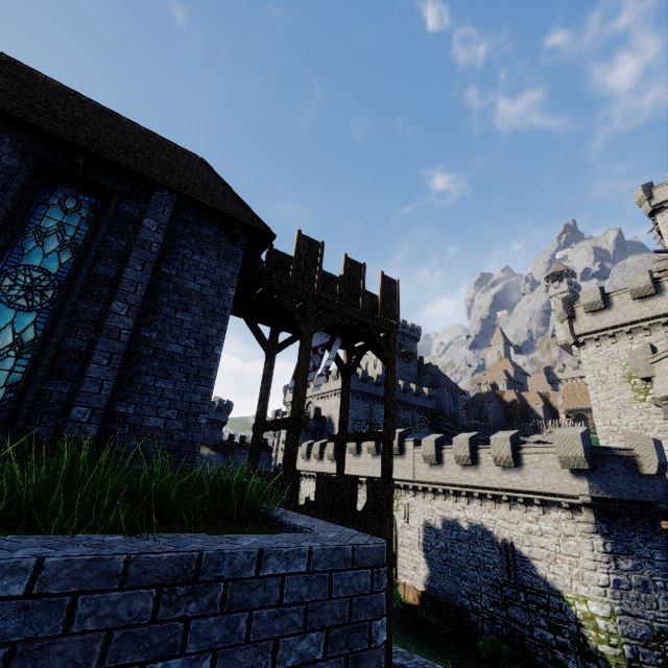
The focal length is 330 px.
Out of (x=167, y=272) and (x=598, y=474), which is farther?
(x=598, y=474)

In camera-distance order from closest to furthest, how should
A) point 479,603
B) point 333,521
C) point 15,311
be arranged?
point 15,311, point 333,521, point 479,603

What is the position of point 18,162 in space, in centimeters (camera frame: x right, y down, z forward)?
(-579, -315, 612)

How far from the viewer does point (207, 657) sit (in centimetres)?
213

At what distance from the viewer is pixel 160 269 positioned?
7219mm

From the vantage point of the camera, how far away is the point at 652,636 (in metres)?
15.5

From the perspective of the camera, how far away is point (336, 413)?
166 ft

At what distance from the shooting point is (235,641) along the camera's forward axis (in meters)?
2.24

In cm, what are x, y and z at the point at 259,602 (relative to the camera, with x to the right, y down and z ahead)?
(-53, 192, 238)

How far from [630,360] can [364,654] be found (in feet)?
91.2

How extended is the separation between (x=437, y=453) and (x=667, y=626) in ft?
44.0

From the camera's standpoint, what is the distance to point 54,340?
18.4 ft

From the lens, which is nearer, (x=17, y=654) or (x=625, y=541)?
(x=17, y=654)

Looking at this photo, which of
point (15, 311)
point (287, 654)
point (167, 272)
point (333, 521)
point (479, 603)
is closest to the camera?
point (287, 654)

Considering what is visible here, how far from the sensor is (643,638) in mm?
15516

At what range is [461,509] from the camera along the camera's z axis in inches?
930

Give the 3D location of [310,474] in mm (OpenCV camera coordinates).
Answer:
(-2821, 16865, 40125)

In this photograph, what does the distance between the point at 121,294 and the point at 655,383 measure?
2879 centimetres

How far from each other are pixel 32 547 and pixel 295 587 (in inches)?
68.4

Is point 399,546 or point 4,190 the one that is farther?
point 399,546

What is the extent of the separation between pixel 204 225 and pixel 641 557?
24523 millimetres

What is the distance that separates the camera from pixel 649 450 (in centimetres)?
1742

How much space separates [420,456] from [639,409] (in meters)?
15.4
